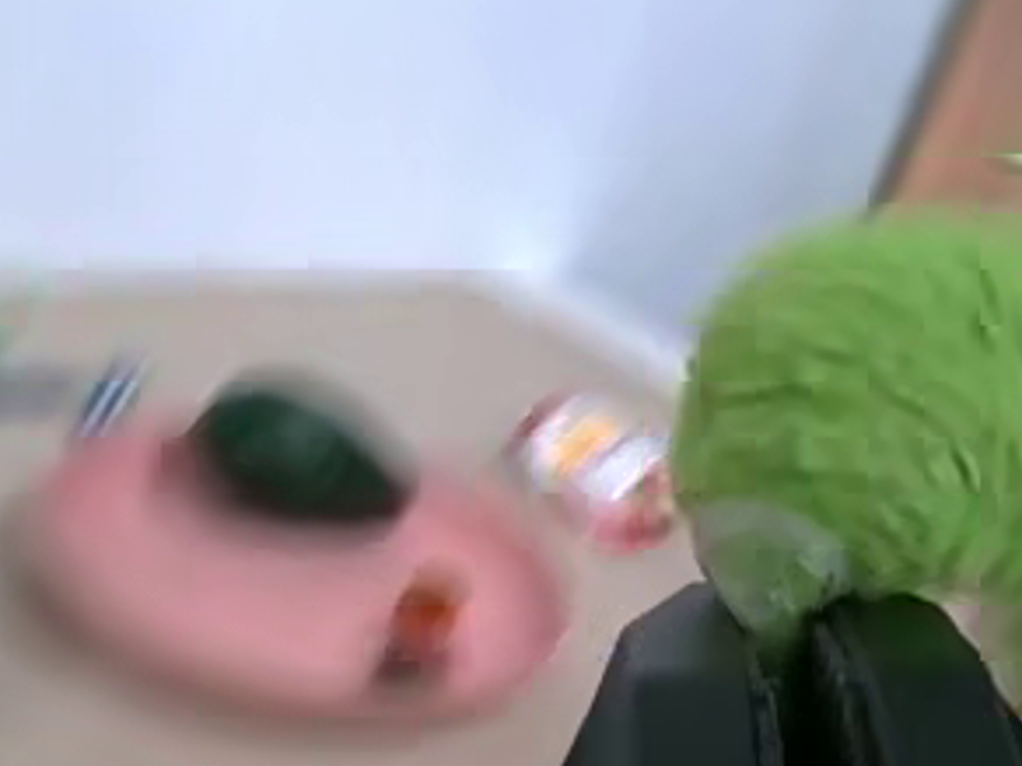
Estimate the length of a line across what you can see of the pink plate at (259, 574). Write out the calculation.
Physical size ≈ 19.3 cm
Endpoints: (22, 536), (565, 625)
Apparent size = √((565 − 22)² + (625 − 536)²) = 550 px
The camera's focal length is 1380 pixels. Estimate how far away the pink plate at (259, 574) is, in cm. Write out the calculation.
Depth = focal length × physical size ÷ apparent size = 1380 × 19.3 ÷ 550 = 48.4 cm
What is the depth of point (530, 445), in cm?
66.0
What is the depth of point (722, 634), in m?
0.086
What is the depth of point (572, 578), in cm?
60.0
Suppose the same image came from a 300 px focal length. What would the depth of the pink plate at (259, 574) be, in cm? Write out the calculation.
Depth = focal length × physical size ÷ apparent size = 300 × 19.3 ÷ 550 = 10.5 cm
